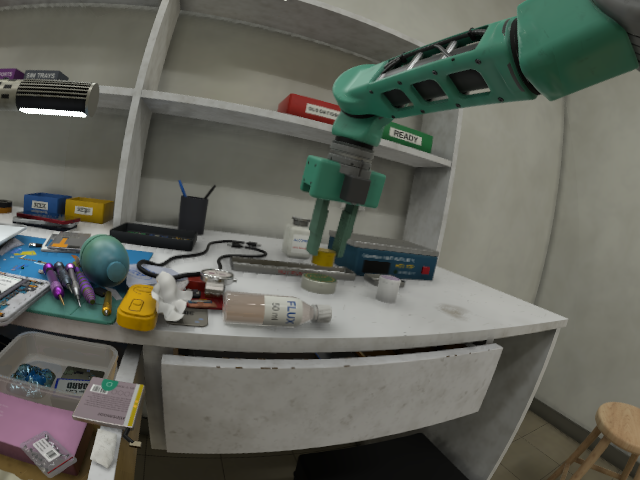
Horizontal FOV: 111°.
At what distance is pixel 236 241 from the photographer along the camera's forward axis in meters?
0.753

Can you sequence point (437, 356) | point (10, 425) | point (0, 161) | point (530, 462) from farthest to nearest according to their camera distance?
point (530, 462), point (0, 161), point (437, 356), point (10, 425)

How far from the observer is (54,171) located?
705 mm

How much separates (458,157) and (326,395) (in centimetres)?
110.0

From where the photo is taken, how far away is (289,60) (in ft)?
2.901

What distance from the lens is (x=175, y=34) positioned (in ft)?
2.472

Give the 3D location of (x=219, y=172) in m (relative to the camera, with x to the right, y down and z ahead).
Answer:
(-0.281, -0.189, 0.881)

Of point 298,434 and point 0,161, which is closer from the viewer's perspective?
point 298,434

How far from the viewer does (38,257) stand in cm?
34.6

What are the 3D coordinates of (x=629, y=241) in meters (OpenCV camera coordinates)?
(1.422, 0.007, 1.042)

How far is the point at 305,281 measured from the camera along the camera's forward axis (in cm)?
48.9

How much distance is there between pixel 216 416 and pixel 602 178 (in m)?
1.820

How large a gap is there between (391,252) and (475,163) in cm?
79.1

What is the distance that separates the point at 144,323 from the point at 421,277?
584 mm

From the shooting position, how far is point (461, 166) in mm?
1173

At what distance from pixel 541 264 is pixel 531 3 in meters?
1.703

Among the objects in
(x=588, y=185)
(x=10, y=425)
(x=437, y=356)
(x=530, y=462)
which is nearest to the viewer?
(x=10, y=425)

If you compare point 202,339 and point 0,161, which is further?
point 0,161

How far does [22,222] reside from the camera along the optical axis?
1.606ft

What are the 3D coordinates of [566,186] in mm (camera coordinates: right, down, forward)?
(1314, -285, 1401)

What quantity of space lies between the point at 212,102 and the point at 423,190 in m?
0.694

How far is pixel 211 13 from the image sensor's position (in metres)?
0.749

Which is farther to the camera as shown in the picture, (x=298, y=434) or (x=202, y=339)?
(x=298, y=434)
